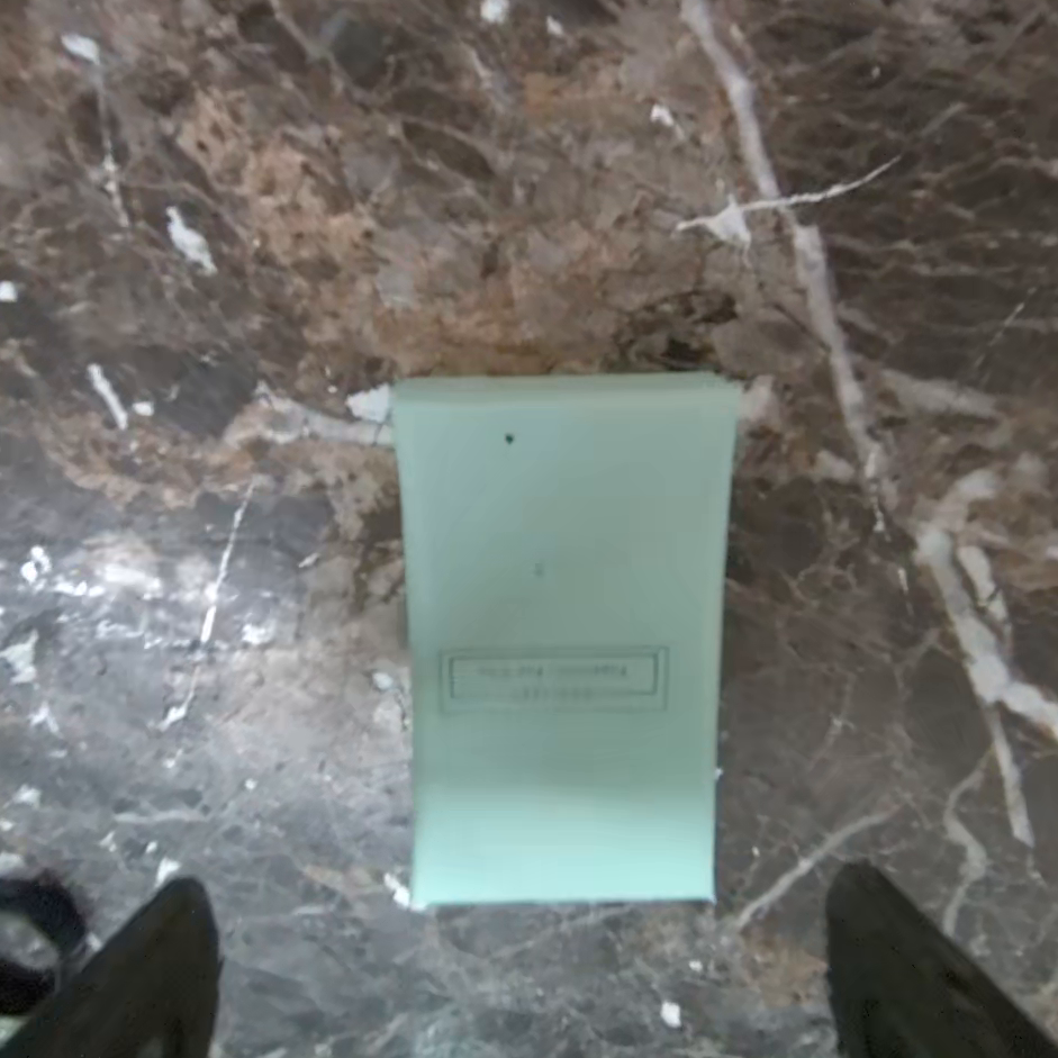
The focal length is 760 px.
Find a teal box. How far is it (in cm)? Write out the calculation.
Location: (562, 479)
Edge pixels: (565, 377), (576, 901)
Span in the image = √((576 - 565)² + (901 - 377)²) = 524 px
Physical span ≈ 7.9 cm
Distance = focal length × physical span / span in the image = 760 × 7.9 / 524 = 11.5 cm
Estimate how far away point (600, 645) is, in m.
0.114
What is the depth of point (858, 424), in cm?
12.6
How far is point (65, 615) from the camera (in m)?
0.129
